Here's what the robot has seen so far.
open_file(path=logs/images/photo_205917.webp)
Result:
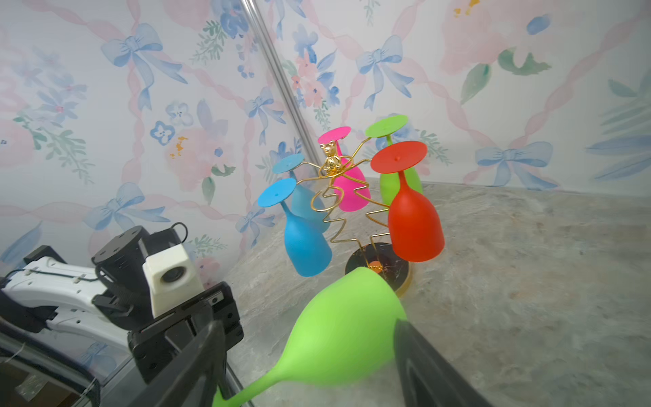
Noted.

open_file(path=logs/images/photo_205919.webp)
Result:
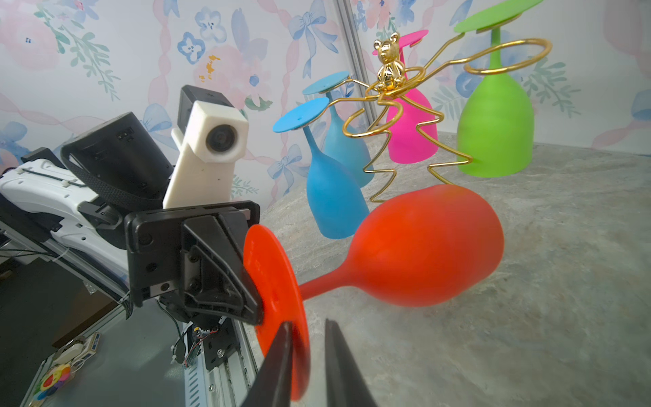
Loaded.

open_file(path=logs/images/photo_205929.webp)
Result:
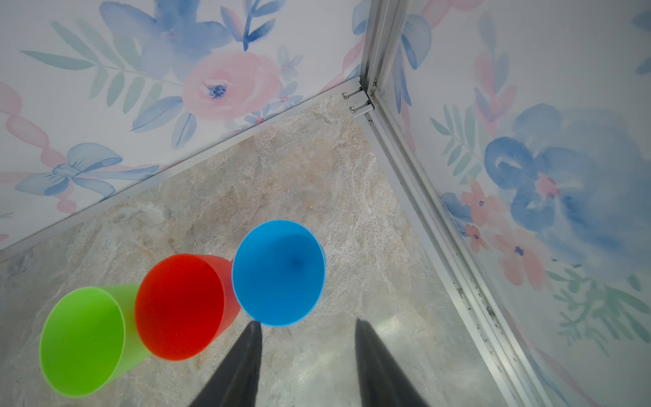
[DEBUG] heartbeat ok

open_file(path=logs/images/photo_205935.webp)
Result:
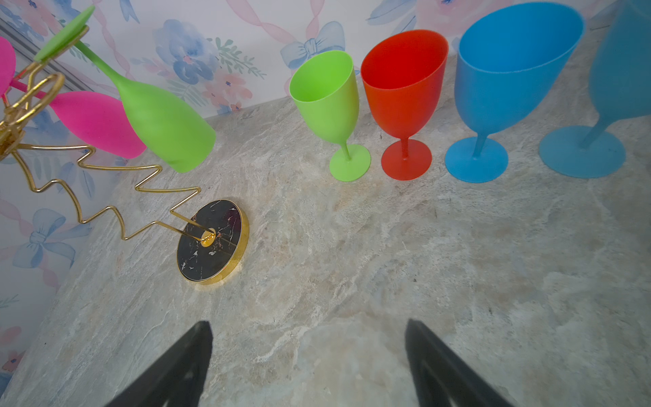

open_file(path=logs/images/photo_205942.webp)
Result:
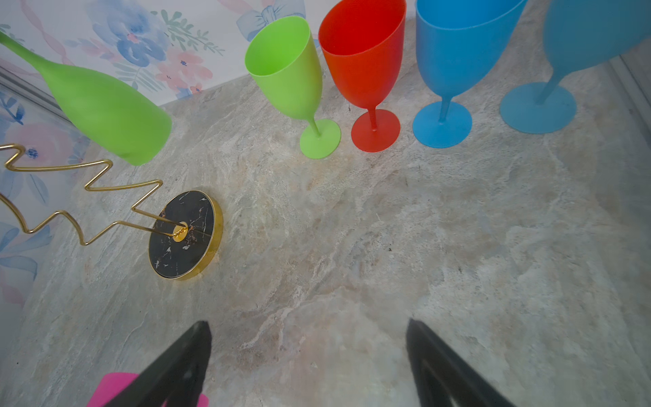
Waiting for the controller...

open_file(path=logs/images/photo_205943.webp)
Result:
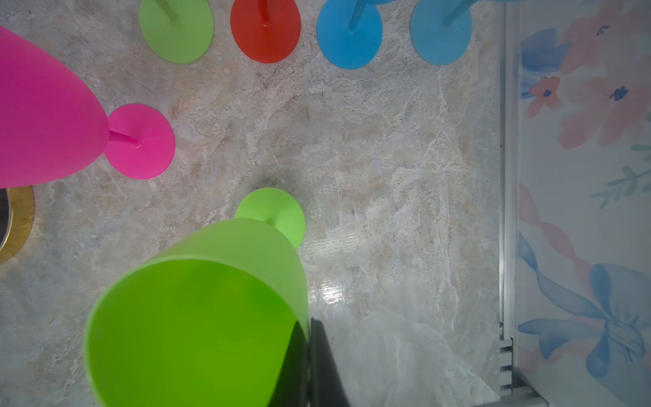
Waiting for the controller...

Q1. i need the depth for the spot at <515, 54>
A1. approx. 31.9 cm

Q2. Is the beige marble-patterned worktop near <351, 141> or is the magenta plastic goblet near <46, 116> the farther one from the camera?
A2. the beige marble-patterned worktop

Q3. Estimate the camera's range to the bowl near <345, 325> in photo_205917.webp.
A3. approx. 19.1 cm

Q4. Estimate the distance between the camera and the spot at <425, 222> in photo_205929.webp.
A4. approx. 37.3 cm

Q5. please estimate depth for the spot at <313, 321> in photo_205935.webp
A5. approx. 31.8 cm

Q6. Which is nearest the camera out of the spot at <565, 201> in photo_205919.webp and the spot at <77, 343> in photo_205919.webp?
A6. the spot at <565, 201> in photo_205919.webp

